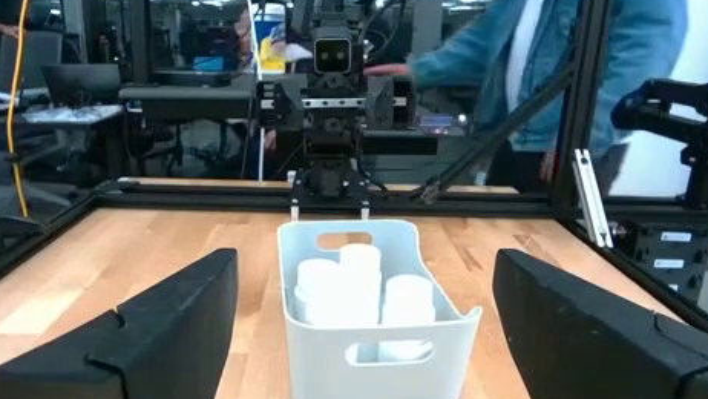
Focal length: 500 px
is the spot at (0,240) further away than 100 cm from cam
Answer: No.
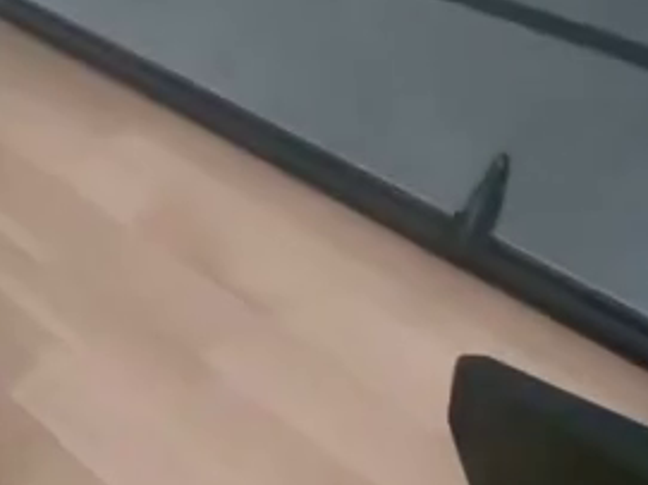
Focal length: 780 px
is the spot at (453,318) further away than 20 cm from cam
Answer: Yes.
